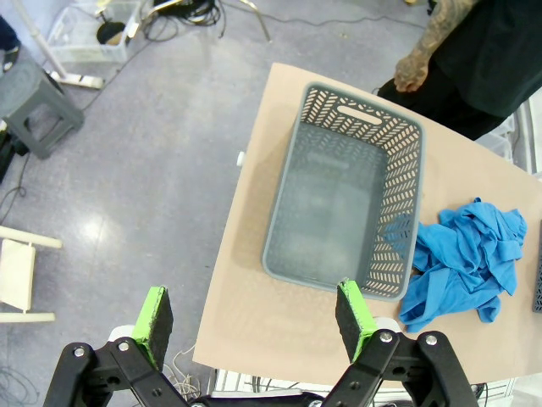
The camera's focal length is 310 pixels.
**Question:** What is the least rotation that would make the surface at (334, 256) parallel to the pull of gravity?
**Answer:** 90 deg.

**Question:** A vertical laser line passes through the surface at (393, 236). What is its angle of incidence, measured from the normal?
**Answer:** 88 deg.

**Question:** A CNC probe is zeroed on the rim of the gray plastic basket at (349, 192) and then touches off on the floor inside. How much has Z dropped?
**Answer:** 11.9 centimeters.

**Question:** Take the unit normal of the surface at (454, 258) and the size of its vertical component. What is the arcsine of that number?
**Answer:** 65 deg.

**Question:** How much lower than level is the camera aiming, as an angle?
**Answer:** 77 deg.

